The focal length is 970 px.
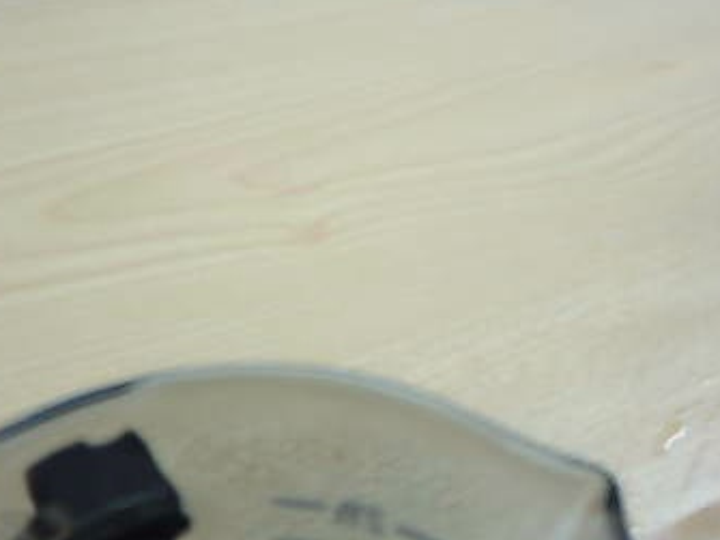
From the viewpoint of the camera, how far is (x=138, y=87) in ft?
1.030

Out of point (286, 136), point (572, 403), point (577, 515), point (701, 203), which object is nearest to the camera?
point (577, 515)

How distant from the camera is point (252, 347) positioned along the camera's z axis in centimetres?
20.5

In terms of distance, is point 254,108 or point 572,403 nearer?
point 572,403

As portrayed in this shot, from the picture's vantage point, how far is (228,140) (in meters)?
0.285

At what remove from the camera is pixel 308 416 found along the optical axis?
0.184 m

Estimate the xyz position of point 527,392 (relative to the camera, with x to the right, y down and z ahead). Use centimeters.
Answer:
(3.4, 2.5, 19.6)

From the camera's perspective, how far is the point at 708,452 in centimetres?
18.4

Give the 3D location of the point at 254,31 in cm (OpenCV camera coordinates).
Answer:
(-3.9, -8.8, 35.8)

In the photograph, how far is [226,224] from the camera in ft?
0.806

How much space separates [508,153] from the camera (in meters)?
0.285

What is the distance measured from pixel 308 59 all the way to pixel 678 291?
16.3 cm

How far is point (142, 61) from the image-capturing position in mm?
331

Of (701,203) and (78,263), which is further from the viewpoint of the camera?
(701,203)

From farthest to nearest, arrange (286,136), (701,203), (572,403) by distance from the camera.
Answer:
(286,136) > (701,203) > (572,403)

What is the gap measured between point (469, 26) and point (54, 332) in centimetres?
22.2

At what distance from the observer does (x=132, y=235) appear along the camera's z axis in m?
0.240

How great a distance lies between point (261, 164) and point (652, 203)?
4.24 inches

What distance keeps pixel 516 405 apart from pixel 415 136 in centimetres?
12.1

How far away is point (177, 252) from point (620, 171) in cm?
12.8

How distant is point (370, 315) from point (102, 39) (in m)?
0.185

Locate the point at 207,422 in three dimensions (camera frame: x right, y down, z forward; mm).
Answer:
(-28, 28, 181)
